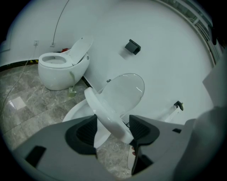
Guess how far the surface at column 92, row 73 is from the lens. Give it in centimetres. 94.3 centimetres.
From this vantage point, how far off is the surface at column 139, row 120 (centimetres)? 6.3 centimetres.
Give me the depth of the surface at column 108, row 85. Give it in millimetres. 523 millimetres.
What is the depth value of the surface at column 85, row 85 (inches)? 42.0 inches.
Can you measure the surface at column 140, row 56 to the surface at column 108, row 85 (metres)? 0.570 metres.
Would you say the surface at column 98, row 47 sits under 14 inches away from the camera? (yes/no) No.
